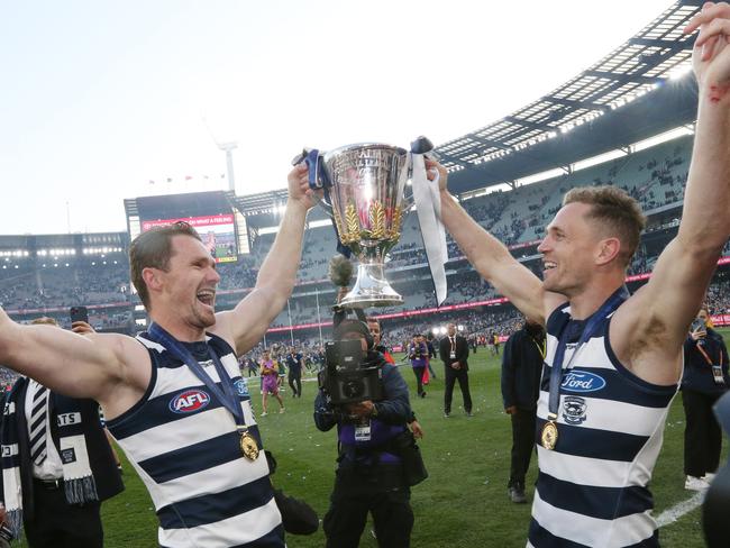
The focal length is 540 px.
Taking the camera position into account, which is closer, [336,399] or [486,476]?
[336,399]

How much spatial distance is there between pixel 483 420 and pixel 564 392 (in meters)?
9.19

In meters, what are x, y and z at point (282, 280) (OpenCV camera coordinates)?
(-0.49, 0.04, 3.24)

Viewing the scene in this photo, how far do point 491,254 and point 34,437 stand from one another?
11.3 ft

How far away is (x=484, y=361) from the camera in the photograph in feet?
87.7

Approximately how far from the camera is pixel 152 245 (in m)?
2.58

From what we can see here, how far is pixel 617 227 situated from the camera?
7.89 feet

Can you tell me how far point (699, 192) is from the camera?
5.88ft

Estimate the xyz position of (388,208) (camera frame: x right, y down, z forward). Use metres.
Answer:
(0.12, -0.35, 2.93)

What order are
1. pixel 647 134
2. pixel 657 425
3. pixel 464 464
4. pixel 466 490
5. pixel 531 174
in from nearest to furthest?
1. pixel 657 425
2. pixel 466 490
3. pixel 464 464
4. pixel 647 134
5. pixel 531 174

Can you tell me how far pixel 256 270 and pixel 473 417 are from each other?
179 ft

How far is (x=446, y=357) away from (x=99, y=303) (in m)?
61.6

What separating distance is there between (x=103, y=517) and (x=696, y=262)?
750 cm

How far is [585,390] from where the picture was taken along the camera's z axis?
7.09 ft

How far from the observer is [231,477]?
7.30 feet

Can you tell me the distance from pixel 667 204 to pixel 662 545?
39.7 metres

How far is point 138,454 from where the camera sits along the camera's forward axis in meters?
2.22

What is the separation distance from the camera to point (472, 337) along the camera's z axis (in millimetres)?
37500

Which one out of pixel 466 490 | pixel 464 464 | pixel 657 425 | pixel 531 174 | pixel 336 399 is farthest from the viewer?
pixel 531 174

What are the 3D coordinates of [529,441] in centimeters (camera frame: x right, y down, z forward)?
(192, 196, 635)

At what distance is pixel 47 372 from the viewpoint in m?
1.98

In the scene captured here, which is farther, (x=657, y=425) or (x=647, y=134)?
(x=647, y=134)

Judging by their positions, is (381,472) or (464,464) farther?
(464,464)
